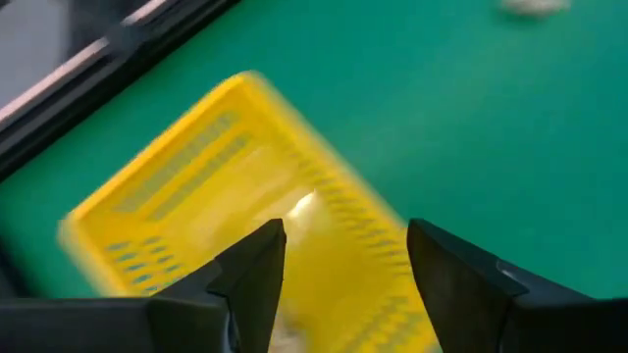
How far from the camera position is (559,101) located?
0.687 ft

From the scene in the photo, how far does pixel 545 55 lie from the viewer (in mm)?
217

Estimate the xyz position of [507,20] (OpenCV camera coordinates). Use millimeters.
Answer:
(135, -113, 222)

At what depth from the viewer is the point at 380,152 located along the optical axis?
0.197 metres

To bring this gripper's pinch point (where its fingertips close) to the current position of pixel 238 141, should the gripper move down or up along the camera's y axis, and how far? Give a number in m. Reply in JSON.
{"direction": "up", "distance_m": 0.043}

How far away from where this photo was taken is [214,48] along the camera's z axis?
0.700ft

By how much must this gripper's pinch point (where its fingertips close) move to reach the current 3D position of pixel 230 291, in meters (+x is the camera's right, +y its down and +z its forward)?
(-0.027, 0.003, -0.049)

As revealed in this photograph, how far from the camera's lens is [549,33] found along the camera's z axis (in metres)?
0.221

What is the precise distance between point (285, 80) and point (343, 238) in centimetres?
10.8

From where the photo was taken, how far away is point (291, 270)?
186mm

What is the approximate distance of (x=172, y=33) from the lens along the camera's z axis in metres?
0.206

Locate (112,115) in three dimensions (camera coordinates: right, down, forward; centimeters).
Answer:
(-13.4, -4.2, 20.6)

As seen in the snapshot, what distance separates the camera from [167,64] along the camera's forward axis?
21.2cm

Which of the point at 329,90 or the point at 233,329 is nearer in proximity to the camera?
the point at 233,329

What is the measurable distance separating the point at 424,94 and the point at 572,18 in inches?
5.07

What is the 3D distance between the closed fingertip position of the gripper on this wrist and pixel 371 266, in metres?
0.085

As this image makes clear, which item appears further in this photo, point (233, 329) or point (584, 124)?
point (584, 124)

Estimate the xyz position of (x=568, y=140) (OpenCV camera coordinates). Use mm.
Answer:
(163, -25, 203)

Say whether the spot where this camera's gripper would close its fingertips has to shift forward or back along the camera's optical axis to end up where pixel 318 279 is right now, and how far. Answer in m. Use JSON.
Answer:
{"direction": "forward", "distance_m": 0.075}

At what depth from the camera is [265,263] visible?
0.262 feet

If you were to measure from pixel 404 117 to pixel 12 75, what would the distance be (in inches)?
10.10

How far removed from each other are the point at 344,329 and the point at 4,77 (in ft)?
0.879

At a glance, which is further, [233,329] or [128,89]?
[128,89]

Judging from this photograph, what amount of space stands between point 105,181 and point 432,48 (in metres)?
0.230
